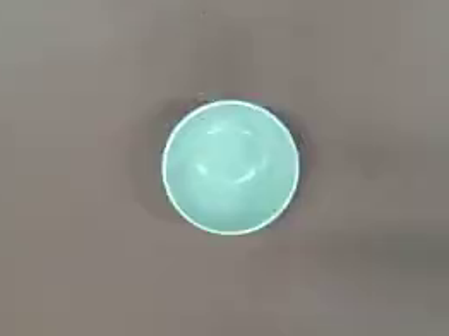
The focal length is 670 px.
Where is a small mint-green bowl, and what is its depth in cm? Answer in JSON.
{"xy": [230, 163], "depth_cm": 62.7}
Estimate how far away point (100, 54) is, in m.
0.62
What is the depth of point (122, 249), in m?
0.66
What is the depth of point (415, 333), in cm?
67.3
